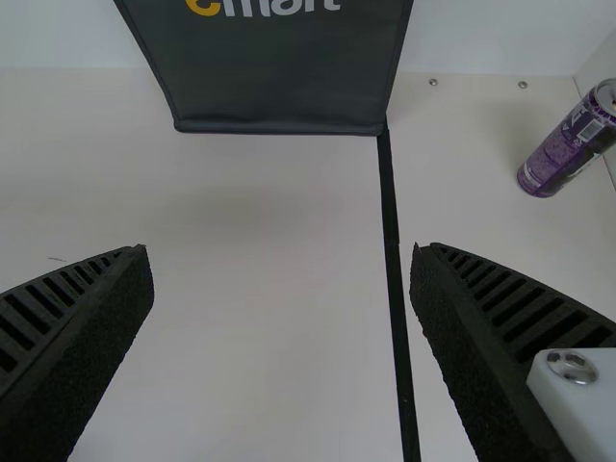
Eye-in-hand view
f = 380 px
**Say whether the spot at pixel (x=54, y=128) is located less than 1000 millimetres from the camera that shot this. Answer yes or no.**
yes

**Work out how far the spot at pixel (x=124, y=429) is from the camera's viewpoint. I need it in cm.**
I'd say 38.2 centimetres.

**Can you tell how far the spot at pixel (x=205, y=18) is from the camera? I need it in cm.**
About 39.0 centimetres.

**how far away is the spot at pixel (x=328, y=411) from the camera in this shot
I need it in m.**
0.392 metres, roughly.

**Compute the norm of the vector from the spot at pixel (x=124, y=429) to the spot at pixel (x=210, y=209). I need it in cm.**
I get 26.2 centimetres.

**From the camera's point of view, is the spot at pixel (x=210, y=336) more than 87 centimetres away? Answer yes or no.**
no

